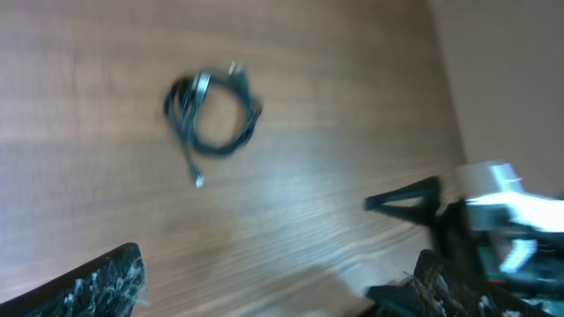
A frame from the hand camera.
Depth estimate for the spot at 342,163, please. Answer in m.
Approximately 0.547 metres
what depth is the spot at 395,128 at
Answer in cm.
Approximately 66.8 centimetres
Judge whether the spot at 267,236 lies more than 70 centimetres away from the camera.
No
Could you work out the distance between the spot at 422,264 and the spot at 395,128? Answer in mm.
Approximately 625 millimetres
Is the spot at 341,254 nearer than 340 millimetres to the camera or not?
No
